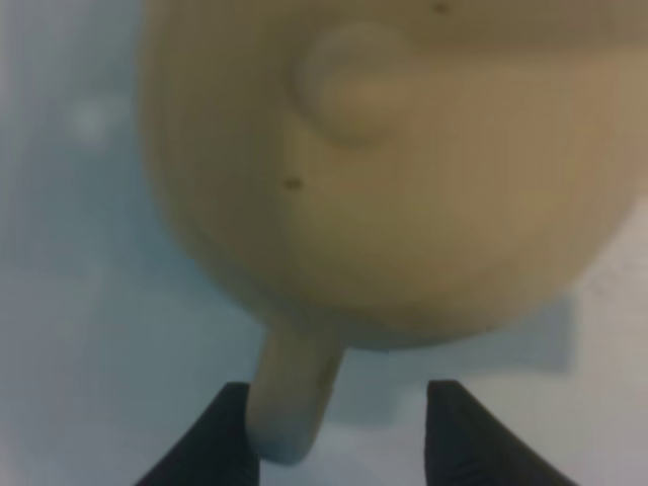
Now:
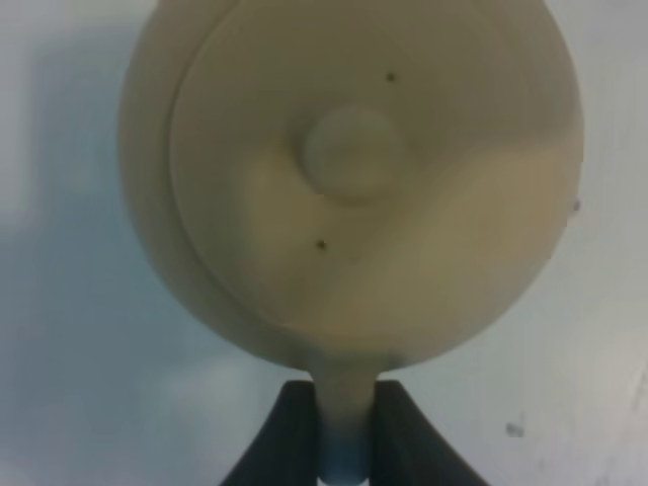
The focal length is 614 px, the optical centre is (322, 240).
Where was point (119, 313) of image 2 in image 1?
out of view
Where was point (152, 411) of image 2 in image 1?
out of view
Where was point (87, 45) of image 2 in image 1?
out of view
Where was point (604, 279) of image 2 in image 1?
out of view
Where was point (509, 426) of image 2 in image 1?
out of view
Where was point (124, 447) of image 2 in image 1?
out of view
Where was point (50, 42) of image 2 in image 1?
out of view
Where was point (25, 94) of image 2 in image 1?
out of view
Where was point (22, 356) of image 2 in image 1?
out of view
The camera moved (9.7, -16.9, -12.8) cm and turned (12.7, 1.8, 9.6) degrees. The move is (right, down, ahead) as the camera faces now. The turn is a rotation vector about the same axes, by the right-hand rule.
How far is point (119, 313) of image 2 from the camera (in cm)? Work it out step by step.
Match in image 1: out of view, so can't triangulate
Depth ≈ 29.0 cm
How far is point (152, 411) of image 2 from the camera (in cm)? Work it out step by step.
Match in image 1: out of view, so can't triangulate
Depth ≈ 28.9 cm
